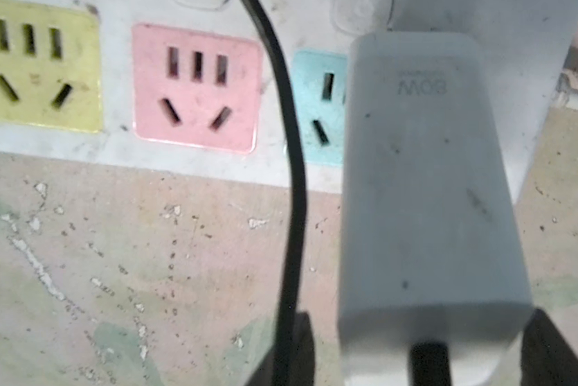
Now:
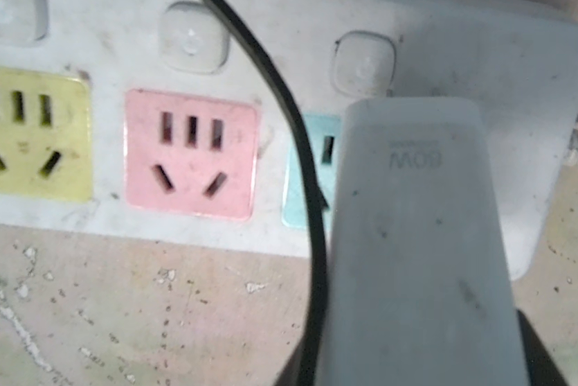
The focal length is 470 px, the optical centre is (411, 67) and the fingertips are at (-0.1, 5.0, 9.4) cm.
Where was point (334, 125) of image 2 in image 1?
[335, 62]
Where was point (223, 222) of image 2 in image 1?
[229, 155]
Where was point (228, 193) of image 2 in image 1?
[232, 127]
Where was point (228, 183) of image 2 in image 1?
[233, 117]
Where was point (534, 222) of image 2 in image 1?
[522, 159]
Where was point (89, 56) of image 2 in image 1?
out of view
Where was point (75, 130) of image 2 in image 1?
[85, 63]
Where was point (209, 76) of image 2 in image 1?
[213, 12]
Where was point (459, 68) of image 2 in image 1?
[454, 10]
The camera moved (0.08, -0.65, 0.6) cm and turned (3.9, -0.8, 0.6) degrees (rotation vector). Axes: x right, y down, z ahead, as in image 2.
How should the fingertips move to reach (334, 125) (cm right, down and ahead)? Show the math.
In image 1: (335, 62)
Lens distortion: small, but non-square pixels can throw off triangulation
Estimated depth ≈ 12.5 cm
Right of the camera ≈ -2.1 cm
Down from the camera ≈ 1.4 cm
From the fingertips = (right, down, depth) - fingertips = (-2.1, 1.4, 12.5) - (-0.1, 5.0, 9.4) = (-2.0, -3.6, 3.1) cm
Is that point where the fingertips would close? no
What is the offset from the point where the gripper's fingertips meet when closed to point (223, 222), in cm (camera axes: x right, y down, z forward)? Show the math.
In image 1: (229, 155)
Lens distortion: small, but non-square pixels can throw off triangulation
Estimated depth ≈ 13.1 cm
Right of the camera ≈ -5.3 cm
Down from the camera ≈ 4.0 cm
From the fingertips = (right, down, depth) - fingertips = (-5.3, 4.0, 13.1) - (-0.1, 5.0, 9.4) = (-5.2, -1.0, 3.7) cm
Is that point where the fingertips would close? no
